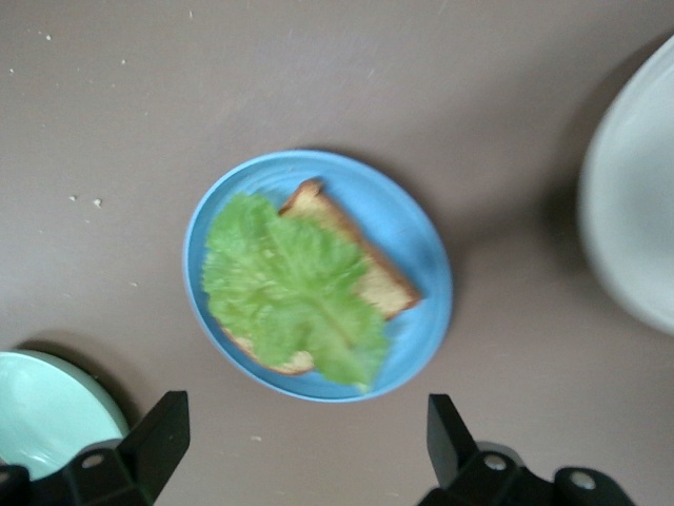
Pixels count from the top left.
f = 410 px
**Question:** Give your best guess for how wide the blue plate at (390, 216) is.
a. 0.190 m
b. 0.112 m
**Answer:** a

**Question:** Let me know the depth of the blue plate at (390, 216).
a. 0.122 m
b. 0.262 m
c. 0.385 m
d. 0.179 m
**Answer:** b

